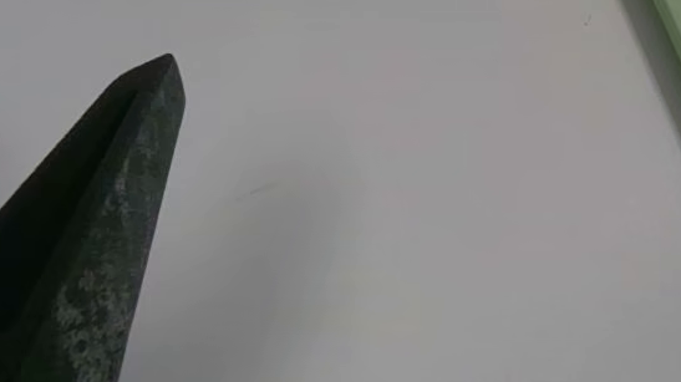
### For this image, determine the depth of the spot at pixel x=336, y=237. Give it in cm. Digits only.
25.5

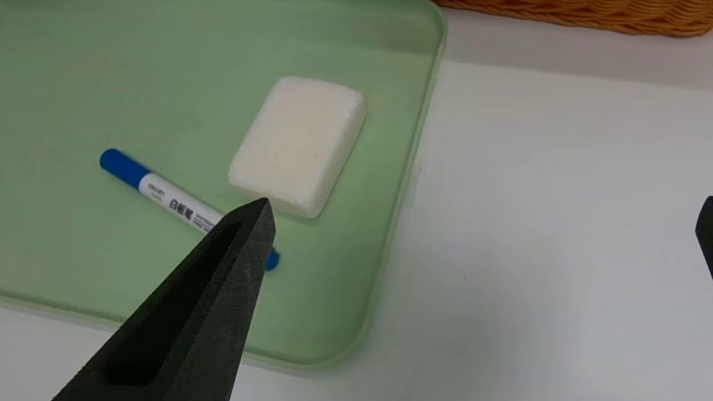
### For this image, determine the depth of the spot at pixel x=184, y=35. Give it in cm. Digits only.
44.9

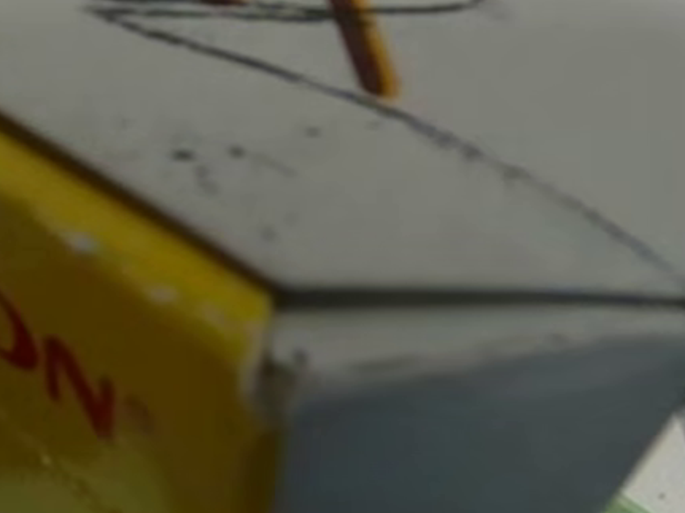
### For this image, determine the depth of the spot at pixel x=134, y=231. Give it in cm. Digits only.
4.4

